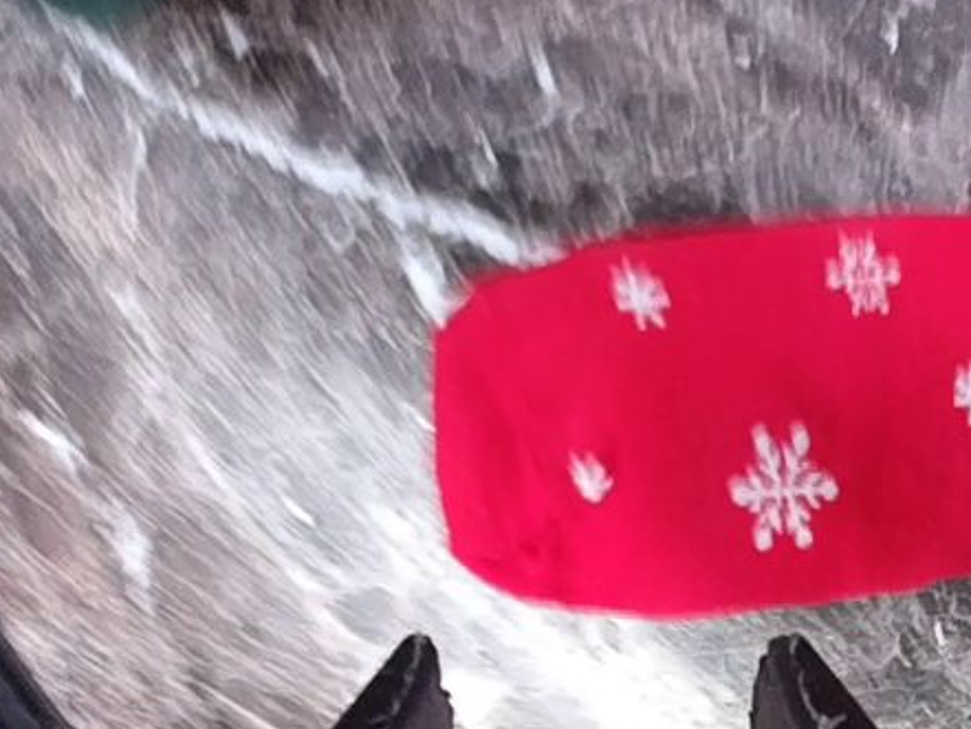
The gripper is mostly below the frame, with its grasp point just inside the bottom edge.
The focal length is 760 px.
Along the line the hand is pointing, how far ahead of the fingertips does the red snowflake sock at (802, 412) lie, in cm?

around 6.5 centimeters

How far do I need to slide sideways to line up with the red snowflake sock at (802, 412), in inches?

right: 1.6 inches

